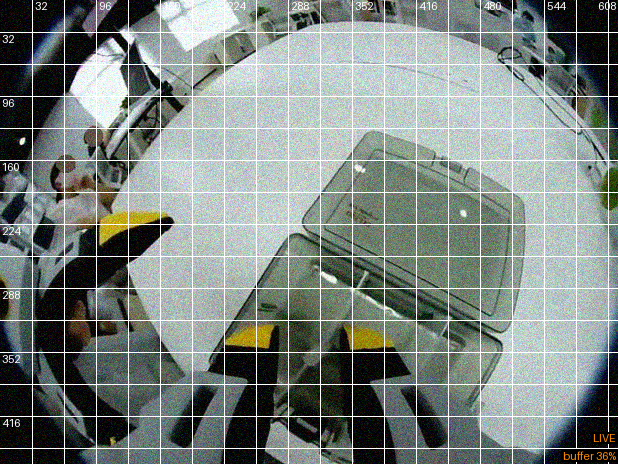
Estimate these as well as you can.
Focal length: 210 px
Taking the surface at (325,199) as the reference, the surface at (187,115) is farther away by 268 mm.
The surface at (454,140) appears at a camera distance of 174 mm.
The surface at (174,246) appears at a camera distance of 228 mm.
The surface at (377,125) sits 208 mm from the camera.
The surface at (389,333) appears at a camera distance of 131 mm.
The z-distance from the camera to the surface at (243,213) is 211 mm.
